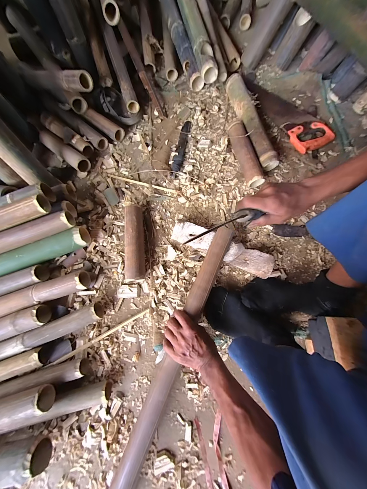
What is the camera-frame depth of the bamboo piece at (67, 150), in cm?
64.7
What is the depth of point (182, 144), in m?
0.65
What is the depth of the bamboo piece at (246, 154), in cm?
60.9
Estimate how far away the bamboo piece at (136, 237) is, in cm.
53.6
